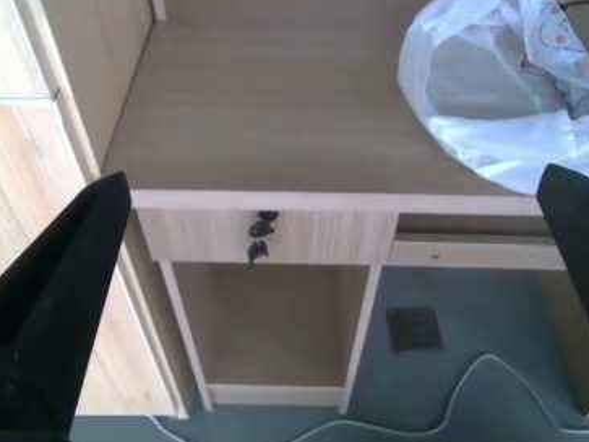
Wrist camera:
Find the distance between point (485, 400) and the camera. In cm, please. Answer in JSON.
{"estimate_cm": 109.7}
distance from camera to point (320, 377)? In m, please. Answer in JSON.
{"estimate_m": 0.999}
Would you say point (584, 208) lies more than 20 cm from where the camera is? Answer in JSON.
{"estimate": false}
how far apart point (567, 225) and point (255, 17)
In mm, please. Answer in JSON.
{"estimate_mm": 692}
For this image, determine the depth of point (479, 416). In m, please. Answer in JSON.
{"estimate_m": 1.080}
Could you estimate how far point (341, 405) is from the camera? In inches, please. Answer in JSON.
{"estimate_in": 40.5}
